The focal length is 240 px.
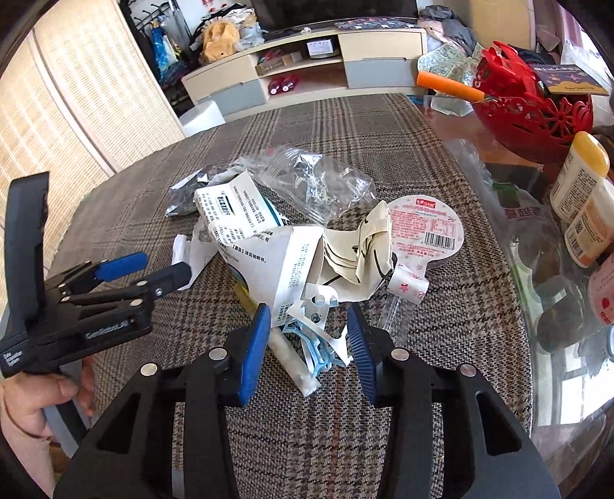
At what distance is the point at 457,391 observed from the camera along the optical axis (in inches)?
2.18

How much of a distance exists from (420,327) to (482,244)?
0.089 metres

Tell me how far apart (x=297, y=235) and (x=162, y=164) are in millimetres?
430

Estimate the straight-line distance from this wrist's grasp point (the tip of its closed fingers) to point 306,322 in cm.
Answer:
0.5

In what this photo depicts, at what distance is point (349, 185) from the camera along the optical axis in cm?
17.4

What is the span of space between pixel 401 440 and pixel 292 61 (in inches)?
63.61

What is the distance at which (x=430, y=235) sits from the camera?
15.1 centimetres

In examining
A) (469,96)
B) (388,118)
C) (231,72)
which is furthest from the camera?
(231,72)

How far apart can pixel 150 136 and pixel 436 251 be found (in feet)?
3.793

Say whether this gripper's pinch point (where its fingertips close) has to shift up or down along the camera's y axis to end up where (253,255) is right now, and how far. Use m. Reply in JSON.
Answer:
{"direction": "up", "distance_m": 0.035}

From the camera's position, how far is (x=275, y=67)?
3.586ft

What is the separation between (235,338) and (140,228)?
30.2cm

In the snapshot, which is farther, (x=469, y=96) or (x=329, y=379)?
(x=469, y=96)

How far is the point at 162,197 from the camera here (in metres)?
0.315

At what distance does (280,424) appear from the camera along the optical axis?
12.5 centimetres

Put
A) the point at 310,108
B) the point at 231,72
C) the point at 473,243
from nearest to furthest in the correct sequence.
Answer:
the point at 473,243, the point at 310,108, the point at 231,72

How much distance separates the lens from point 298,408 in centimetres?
12.9

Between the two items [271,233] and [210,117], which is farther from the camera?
[210,117]

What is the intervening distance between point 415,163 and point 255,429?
28.1 centimetres

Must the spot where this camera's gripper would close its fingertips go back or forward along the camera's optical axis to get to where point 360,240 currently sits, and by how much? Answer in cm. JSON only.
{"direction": "forward", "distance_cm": 2.7}

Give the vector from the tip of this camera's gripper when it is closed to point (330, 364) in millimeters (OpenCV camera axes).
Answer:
(14, 33, 4)

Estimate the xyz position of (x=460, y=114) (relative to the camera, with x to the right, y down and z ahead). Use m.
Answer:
(0.804, -0.716, 0.876)

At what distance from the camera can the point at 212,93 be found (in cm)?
116.2

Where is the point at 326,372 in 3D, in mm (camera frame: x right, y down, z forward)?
(13, 77, 138)

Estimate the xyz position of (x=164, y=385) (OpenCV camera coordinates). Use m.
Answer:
(-0.049, 0.046, 0.060)

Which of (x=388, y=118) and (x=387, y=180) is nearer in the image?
(x=387, y=180)

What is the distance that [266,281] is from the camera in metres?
0.134
